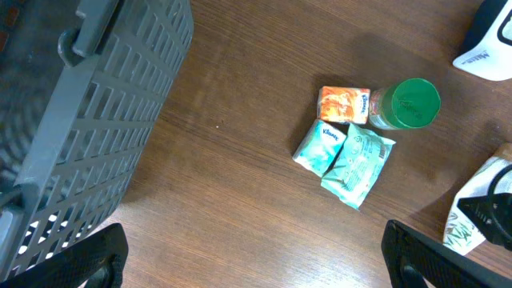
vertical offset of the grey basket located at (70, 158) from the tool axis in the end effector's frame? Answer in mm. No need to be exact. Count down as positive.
23
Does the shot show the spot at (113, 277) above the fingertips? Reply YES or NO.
NO.
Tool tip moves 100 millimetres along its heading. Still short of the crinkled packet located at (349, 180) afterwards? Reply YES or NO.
YES.
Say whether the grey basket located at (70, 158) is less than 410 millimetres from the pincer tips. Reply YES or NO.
YES.
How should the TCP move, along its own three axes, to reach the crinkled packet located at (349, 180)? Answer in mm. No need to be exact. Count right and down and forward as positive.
136, 145, 251
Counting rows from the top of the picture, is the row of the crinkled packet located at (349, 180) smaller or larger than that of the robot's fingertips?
Smaller.
